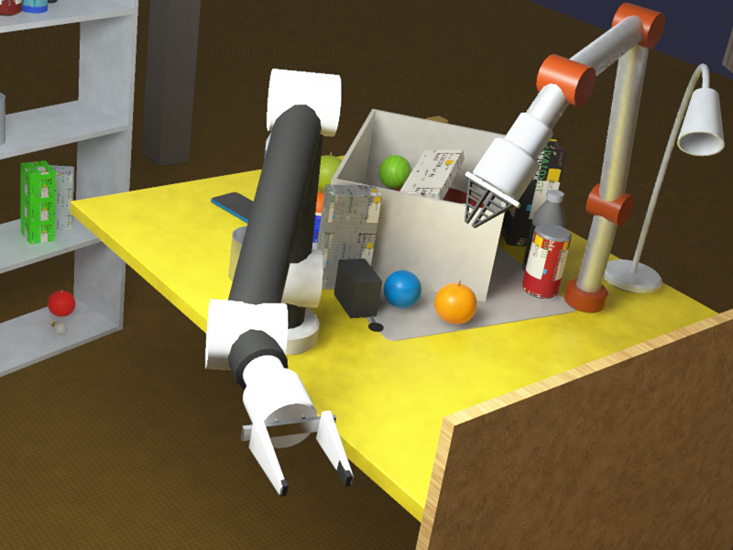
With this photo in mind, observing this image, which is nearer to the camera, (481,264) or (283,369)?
(283,369)

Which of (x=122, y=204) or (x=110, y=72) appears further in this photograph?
(x=110, y=72)

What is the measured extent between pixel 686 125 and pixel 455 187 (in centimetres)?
66.6

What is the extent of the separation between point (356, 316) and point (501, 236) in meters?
0.49

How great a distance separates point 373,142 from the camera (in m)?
2.31

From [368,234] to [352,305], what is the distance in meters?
0.14

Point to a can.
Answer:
(546, 260)

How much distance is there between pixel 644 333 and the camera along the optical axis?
196.9 centimetres

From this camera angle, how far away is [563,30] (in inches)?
275.64

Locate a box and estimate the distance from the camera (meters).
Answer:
(357,288), 1.839 meters

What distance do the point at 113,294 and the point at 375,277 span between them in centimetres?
150.2

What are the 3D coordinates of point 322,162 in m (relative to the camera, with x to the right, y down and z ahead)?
(-0.088, -0.227, 2.283)

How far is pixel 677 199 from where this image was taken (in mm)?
4725

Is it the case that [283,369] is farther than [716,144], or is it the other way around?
[716,144]

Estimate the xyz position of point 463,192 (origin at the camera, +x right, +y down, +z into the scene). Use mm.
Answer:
(193, -166, 2259)

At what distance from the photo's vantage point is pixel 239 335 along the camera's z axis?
1.43 meters

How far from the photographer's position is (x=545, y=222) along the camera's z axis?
205.1cm

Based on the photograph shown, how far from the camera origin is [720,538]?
2.11 metres

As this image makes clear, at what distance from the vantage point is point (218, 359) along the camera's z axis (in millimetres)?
1434
